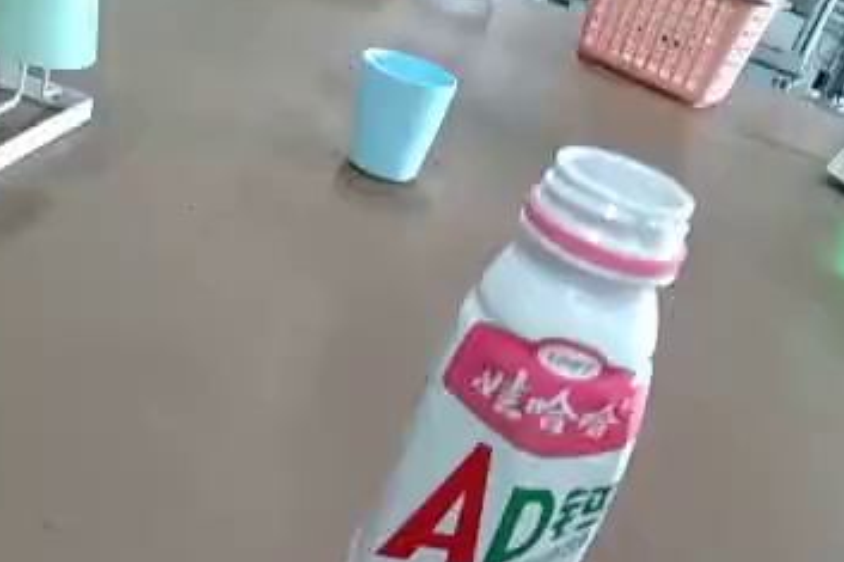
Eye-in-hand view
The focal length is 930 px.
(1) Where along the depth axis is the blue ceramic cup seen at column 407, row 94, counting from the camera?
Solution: It's about 69.0 centimetres away.
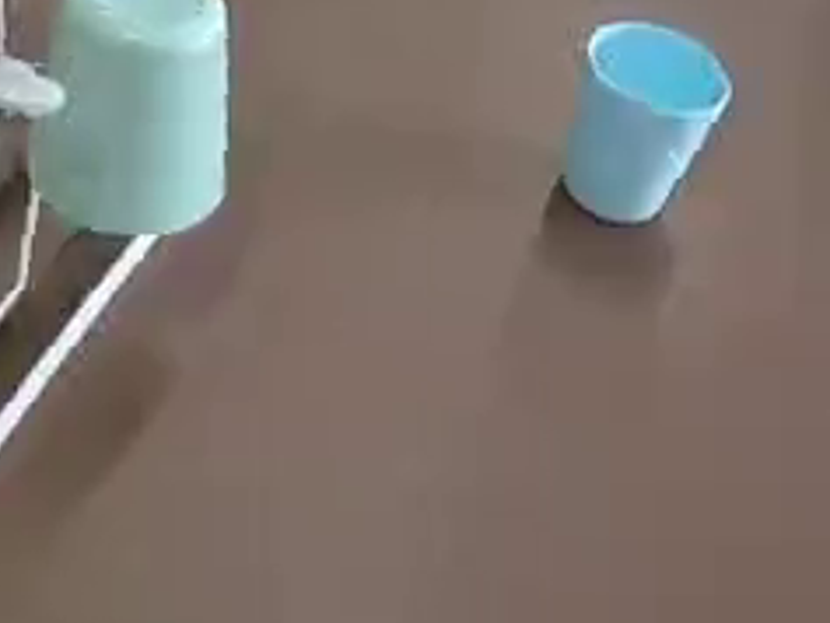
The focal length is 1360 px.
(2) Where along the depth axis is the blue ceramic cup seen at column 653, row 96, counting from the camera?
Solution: It's about 73.9 centimetres away.
